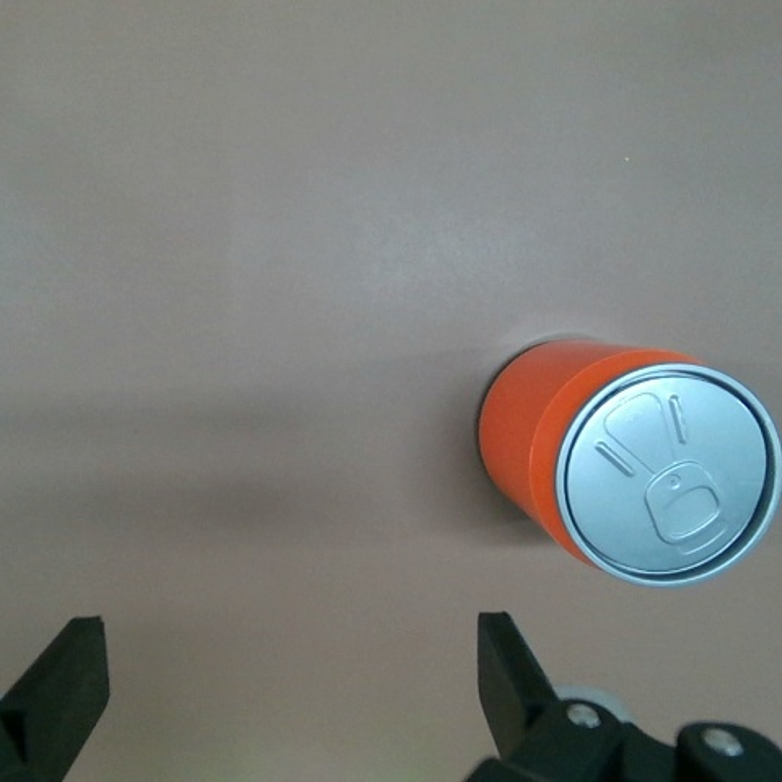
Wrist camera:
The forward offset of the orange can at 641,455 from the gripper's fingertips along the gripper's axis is 27.7 cm.
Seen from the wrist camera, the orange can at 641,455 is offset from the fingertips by 23.0 cm right.
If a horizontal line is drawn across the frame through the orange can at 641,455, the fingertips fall below it.
